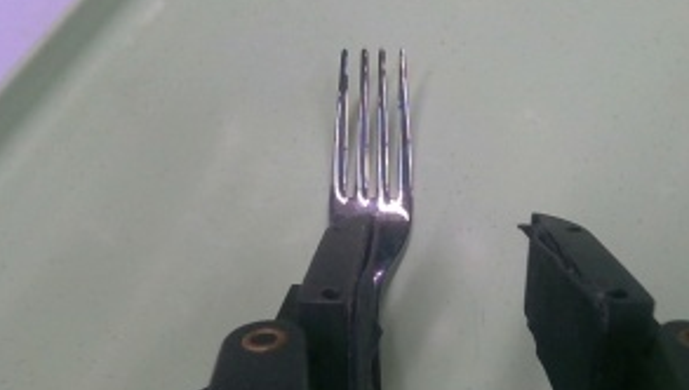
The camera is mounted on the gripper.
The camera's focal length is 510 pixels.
**Question:** Depth to the fork at [391, 214], please.
**Answer:** Approx. 14.8 cm

**Question:** Depth to point [617, 128], please.
**Answer:** Approx. 15.1 cm

**Question:** Depth to the tray at [664, 88], please.
**Answer:** Approx. 15.4 cm

**Question:** Depth to point [643, 332], please.
**Answer:** Approx. 6.7 cm

**Question:** Depth to point [669, 203], please.
**Answer:** Approx. 14.2 cm

**Question:** Depth to point [640, 362], please.
**Answer:** Approx. 6.8 cm

**Question:** depth from camera for point [485, 83]
**Answer:** Approx. 16.1 cm

**Question:** From the camera, how far is point [513, 205]?
**Answer:** Approx. 14.6 cm

